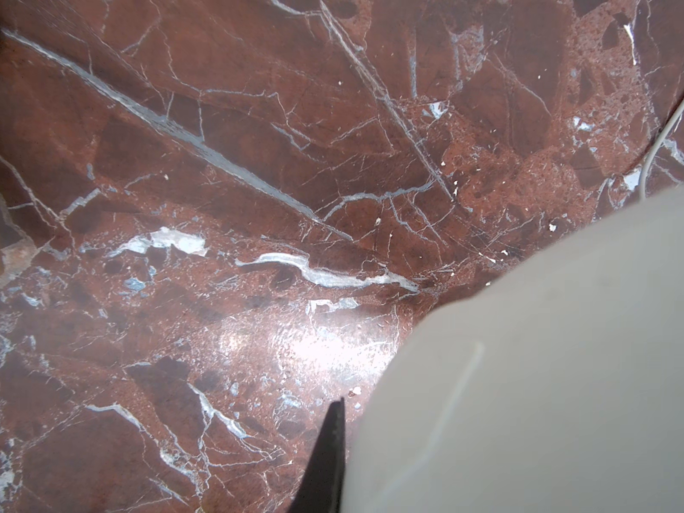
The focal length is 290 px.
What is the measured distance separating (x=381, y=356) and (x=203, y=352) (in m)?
0.124

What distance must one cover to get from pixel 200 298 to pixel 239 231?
0.048 meters

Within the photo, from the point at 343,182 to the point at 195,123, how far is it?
0.305 ft

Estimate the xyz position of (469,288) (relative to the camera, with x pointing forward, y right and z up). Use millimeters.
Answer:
(214, 97, -23)

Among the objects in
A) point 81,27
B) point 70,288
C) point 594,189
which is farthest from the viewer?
point 594,189

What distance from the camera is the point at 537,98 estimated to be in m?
0.194

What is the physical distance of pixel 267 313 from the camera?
20.0 cm

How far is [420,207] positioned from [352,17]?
117mm

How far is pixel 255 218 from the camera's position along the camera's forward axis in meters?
0.188

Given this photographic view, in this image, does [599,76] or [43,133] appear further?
[599,76]

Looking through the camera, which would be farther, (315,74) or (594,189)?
(594,189)

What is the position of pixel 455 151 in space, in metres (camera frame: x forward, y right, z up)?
(0.194, 0.079, 0.068)

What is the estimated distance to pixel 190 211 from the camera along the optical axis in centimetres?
18.3

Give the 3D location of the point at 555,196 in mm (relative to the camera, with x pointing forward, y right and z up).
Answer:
(209, 163, 43)

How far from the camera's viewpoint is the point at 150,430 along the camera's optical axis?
205 mm

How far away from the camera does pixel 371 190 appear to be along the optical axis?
0.193 m

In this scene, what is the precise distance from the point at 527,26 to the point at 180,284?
0.278 meters

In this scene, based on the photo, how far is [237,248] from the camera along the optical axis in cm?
19.0

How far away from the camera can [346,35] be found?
17.5 cm

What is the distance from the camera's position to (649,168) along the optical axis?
214mm

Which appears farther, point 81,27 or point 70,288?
point 70,288

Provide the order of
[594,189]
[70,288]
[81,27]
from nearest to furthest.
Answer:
[81,27], [70,288], [594,189]

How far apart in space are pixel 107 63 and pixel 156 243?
3.72 inches
